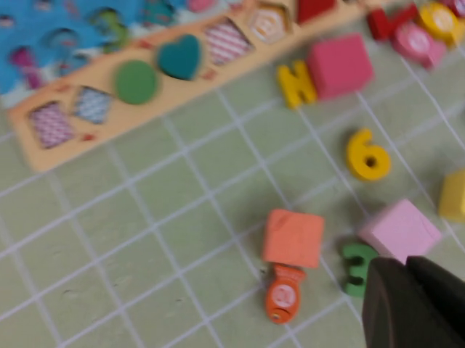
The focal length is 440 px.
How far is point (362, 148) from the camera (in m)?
0.350
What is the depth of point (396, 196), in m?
0.351
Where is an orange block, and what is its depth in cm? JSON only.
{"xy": [294, 238], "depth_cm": 30.3}
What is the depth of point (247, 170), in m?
0.352
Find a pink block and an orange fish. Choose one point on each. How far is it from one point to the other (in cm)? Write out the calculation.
Pink block: pixel (400, 229), depth: about 31.3 cm
Orange fish: pixel (284, 301), depth: about 31.7 cm
Offset across the image: about 9.6 cm
Depth offset = 31.7 - 31.3 = 0.4 cm
Distance = sqrt(offset across the image^2 + depth offset^2) = sqrt(9.6^2 + 0.4^2) = 9.6 cm
